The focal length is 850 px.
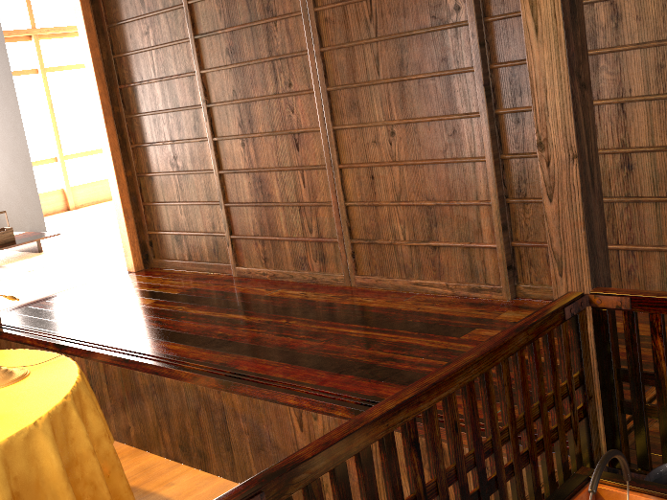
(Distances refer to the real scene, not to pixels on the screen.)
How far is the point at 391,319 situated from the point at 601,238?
169 cm

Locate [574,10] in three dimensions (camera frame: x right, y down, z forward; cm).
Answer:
(57, -57, 198)

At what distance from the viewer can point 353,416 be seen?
282 cm

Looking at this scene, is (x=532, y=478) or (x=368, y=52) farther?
(x=368, y=52)

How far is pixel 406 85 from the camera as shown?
381 centimetres

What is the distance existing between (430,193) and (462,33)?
0.74 meters

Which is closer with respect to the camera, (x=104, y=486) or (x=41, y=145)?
(x=104, y=486)

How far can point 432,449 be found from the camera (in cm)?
159

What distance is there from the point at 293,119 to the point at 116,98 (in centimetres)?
166

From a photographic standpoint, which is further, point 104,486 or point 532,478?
point 104,486

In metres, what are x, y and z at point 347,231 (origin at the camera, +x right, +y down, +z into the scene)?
(0.07, -0.09, 4.28)

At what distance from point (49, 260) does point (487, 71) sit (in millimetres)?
4337

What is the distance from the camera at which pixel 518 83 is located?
3.46 m

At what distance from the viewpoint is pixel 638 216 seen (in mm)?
3247

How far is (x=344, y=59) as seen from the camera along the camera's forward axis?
4.03 metres

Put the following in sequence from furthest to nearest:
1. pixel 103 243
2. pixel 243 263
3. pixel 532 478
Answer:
pixel 103 243
pixel 243 263
pixel 532 478

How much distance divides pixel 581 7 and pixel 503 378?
3.01 ft

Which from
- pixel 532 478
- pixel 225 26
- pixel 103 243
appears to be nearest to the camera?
pixel 532 478

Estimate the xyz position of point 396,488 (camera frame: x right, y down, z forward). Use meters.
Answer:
(0.11, 0.42, 1.51)

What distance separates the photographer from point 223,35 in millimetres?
4588

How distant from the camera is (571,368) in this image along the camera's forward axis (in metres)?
1.95

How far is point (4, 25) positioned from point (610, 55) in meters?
12.5

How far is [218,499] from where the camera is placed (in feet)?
4.13
